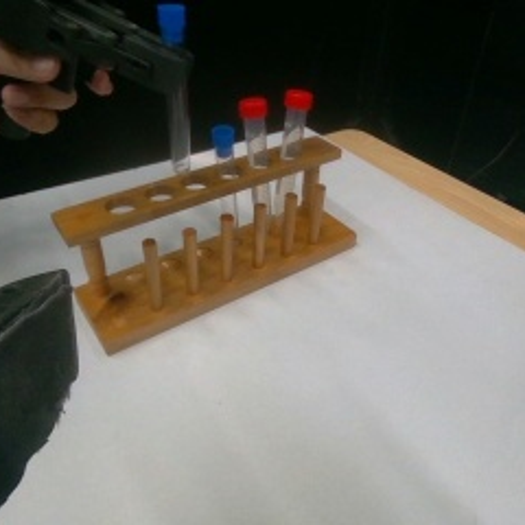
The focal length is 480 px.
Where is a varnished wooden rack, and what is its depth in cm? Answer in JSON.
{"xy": [136, 300], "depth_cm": 35.9}
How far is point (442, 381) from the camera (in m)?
0.32
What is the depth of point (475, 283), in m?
0.41
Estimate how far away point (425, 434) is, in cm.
29.0
